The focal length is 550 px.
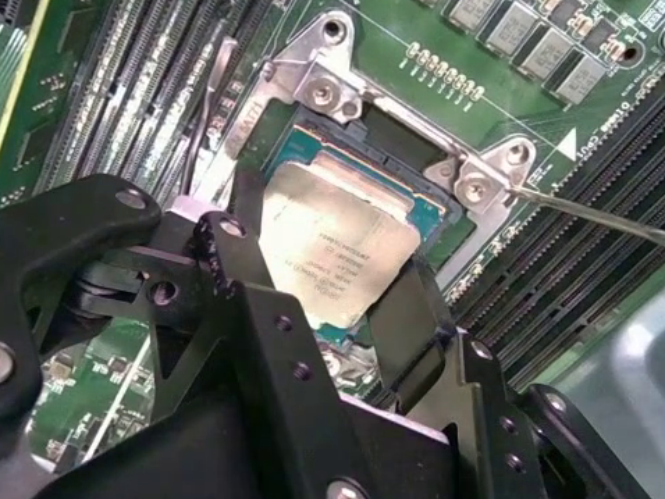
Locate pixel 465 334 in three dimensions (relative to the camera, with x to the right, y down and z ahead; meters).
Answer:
(0.031, 0.020, 0.130)

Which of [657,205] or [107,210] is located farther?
[657,205]

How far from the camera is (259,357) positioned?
7.9cm

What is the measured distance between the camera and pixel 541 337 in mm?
173

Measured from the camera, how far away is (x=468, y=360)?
119mm

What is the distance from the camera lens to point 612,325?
0.17 metres

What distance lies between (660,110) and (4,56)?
0.16m

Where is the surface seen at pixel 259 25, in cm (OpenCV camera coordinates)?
(-1.7, -5.3, 13.1)

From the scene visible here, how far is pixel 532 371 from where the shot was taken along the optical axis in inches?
7.05

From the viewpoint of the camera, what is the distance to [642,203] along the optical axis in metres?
0.15

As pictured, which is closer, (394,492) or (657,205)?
(394,492)

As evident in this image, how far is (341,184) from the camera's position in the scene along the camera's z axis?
0.466 ft

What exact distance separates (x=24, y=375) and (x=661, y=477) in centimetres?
14.8

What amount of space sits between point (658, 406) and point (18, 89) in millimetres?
173

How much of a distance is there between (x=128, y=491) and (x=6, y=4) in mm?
116

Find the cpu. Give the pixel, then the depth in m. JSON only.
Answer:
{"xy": [338, 245], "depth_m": 0.149}

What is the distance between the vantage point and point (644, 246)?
0.523 ft

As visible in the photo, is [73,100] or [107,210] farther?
[73,100]
